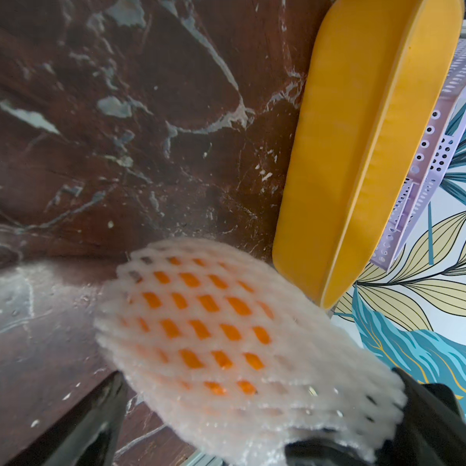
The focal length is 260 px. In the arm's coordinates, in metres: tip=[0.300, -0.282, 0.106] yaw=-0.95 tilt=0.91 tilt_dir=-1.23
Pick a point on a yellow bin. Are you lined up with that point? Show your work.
Yellow bin: at (385, 46)
Where the gripper would land if lowered straight down: (127, 266)
Error right in the image: about 0.148 m
Error up in the image: about 0.083 m
Image right, in the arm's axes = (cos(yaw), sin(yaw)) = (cos(-0.95), sin(-0.95)) = (0.582, -0.813)
Image up, in the arm's axes = (-sin(yaw), cos(yaw)) = (0.813, 0.582)
Move = error right * image right + error up * image up = 0.148 * (0.582, -0.813) + 0.083 * (0.813, 0.582) = (0.154, -0.072) m
New position = tip + move = (0.300, -0.282) + (0.154, -0.072) = (0.454, -0.354) m
Length of the move = sqrt(0.154^2 + (-0.072)^2) = 0.170 m
Lined up (within 0.02 m)? 0.170 >= 0.02, so no
